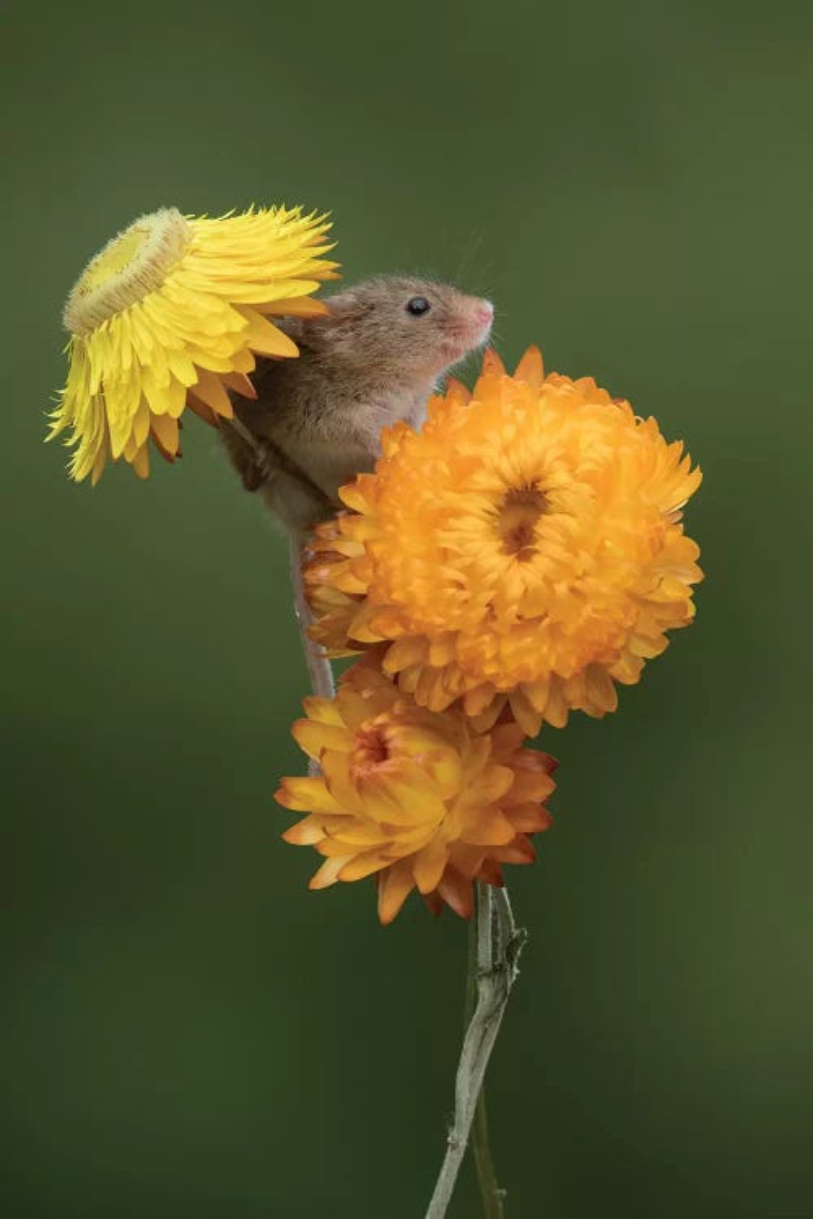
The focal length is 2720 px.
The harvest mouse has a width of 2.1 centimeters.
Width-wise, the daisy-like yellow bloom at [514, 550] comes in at 4.7 centimeters.
